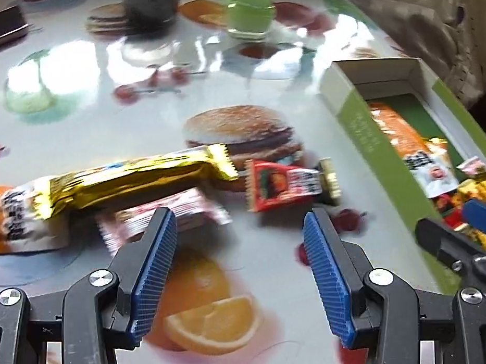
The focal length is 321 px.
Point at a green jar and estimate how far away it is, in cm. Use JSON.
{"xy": [253, 3], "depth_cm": 31.8}
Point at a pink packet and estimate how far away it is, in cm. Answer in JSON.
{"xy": [195, 207], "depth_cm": 18.7}
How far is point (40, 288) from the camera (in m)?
0.148
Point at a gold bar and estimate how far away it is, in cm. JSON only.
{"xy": [135, 179], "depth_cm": 19.0}
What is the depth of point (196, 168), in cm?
20.6
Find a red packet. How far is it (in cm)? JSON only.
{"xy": [287, 186], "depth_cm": 21.5}
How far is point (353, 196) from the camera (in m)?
0.236
